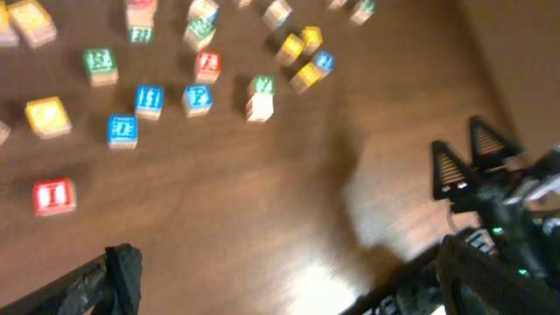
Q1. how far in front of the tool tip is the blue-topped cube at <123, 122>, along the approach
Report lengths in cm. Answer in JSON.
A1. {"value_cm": 25.8}

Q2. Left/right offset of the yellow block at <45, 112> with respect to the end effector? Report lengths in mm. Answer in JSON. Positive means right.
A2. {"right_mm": -262}

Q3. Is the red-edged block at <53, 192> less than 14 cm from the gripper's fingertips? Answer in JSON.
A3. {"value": false}

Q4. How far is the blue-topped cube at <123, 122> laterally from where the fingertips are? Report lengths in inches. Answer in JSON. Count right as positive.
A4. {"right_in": -7.5}

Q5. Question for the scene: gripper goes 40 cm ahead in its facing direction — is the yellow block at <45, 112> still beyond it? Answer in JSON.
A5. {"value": false}

